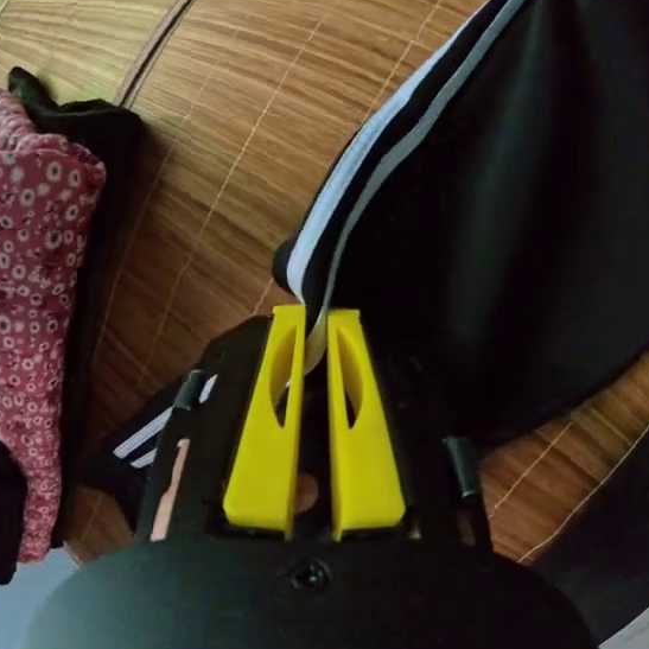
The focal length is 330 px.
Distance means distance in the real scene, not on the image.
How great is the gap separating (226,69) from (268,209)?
14.0 cm

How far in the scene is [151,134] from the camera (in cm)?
26.2

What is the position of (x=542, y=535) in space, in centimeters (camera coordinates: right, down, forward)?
(20.3, 19.4, 23.5)

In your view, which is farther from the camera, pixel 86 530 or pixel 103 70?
pixel 86 530

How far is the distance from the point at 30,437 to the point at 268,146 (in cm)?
40.8

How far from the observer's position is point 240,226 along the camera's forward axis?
25.7cm

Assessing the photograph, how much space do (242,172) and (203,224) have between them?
56 mm

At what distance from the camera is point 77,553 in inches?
16.96

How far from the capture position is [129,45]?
0.818ft

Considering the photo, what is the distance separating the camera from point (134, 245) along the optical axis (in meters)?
0.29

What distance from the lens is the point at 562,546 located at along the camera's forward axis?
0.741 ft

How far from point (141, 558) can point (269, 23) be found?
1.132 feet

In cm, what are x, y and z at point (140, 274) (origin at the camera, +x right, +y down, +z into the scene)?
(-17.8, -4.8, 29.3)

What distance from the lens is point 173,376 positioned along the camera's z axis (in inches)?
12.01

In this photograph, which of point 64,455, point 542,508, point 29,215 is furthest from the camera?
point 64,455

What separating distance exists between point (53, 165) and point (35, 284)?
0.10m

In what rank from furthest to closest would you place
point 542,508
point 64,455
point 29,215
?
point 64,455 → point 542,508 → point 29,215

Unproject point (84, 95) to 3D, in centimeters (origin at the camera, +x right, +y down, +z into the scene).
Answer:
(-28.1, -27.1, 27.5)

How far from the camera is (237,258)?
10.35 inches

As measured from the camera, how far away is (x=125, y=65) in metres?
0.26

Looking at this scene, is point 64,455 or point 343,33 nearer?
point 343,33

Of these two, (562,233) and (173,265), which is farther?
(173,265)

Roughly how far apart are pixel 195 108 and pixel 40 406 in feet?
1.13
